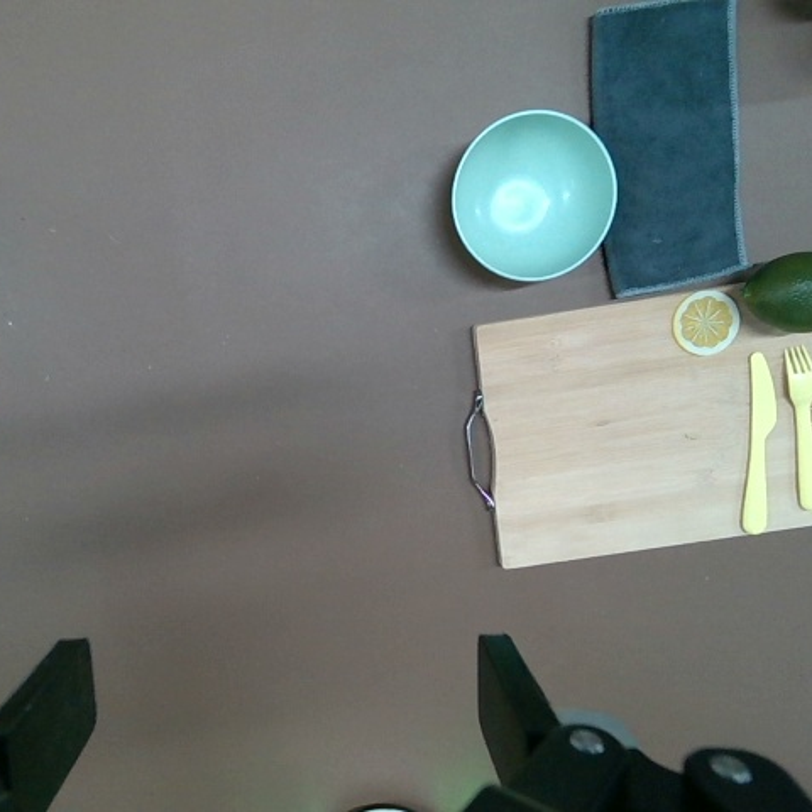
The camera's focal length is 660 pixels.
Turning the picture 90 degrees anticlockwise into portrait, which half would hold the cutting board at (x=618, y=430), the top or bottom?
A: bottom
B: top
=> B
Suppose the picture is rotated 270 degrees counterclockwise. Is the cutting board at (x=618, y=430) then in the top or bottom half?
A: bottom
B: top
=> A
